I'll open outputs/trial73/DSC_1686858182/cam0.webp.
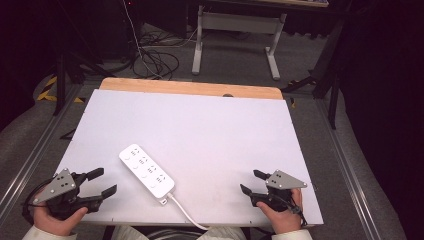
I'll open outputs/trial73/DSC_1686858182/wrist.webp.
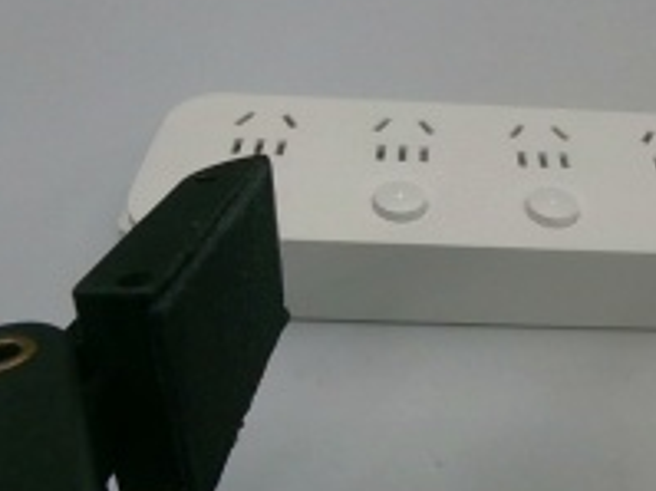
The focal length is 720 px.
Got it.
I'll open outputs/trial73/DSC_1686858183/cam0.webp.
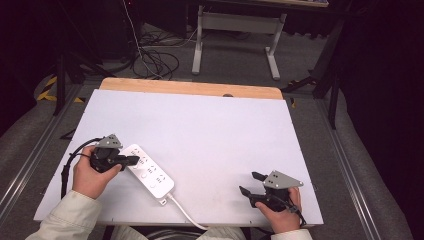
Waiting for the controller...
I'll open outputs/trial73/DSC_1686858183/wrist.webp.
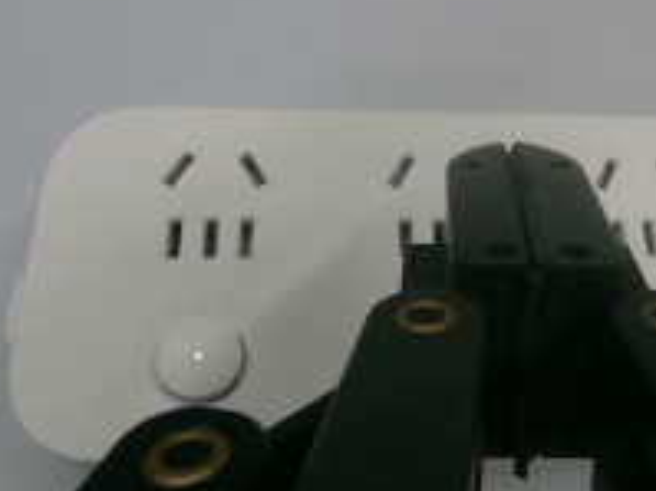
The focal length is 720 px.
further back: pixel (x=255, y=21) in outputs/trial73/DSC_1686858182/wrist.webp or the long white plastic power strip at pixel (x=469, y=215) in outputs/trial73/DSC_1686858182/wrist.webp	Pixel (x=255, y=21) in outputs/trial73/DSC_1686858182/wrist.webp
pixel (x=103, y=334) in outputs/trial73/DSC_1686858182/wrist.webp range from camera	7.8 centimeters
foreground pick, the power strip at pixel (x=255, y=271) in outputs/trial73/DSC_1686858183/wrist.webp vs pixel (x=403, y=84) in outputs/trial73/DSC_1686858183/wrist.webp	The power strip at pixel (x=255, y=271) in outputs/trial73/DSC_1686858183/wrist.webp
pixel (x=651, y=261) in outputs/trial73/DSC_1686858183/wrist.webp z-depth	13.1 centimeters
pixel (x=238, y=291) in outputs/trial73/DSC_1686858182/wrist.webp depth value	9.5 centimeters
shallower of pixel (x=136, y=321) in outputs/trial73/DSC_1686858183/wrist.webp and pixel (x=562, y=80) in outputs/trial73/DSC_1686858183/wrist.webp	Pixel (x=136, y=321) in outputs/trial73/DSC_1686858183/wrist.webp
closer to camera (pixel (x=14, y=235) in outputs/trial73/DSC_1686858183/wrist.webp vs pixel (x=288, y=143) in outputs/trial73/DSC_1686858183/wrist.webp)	Pixel (x=288, y=143) in outputs/trial73/DSC_1686858183/wrist.webp
